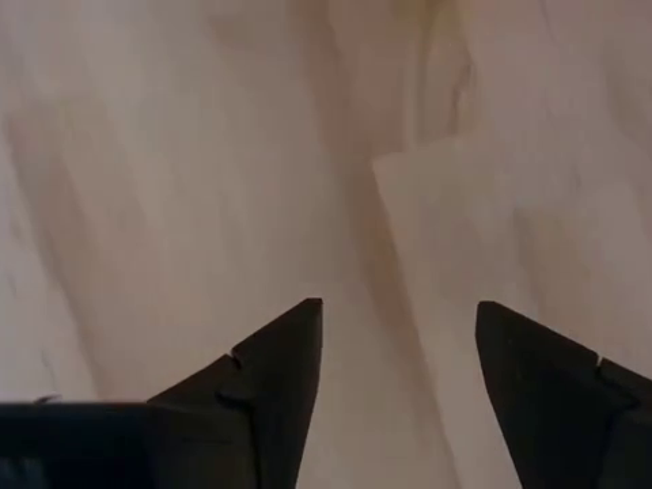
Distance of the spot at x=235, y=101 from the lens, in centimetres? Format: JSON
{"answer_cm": 17.9}

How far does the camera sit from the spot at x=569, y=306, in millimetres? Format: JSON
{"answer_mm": 167}

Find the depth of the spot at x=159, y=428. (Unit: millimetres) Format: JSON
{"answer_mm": 39}

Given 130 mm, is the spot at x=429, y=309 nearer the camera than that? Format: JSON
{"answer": false}

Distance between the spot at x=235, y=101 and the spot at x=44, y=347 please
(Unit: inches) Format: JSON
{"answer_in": 5.3}

